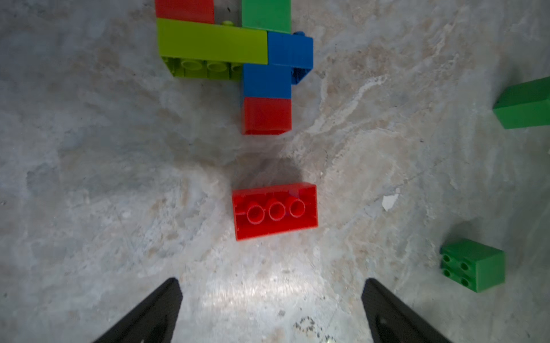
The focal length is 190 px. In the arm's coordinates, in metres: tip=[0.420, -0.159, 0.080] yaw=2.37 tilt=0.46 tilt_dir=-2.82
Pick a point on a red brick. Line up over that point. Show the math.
Red brick: at (275, 211)
Where the gripper would land: (256, 242)
Gap right in the image ≈ 0.015 m
Gap up in the image ≈ 0.020 m
Image right, in the arm's axes = (cos(yaw), sin(yaw)) = (cos(2.37), sin(2.37)) = (-0.717, 0.697)
Image up, in the arm's axes = (-sin(yaw), cos(yaw)) = (-0.697, -0.717)
Move = gap right × image right + gap up × image up = 0.015 × (-0.717, 0.697) + 0.020 × (-0.697, -0.717) = (-0.025, -0.004) m
New position = tip + move = (0.420, -0.159) + (-0.025, -0.004) = (0.395, -0.163) m
Distance to move = √((-0.025)² + (-0.004)²) = 0.025 m
Already lined up (within 0.02 m)? 0.025 ≥ 0.02, so no
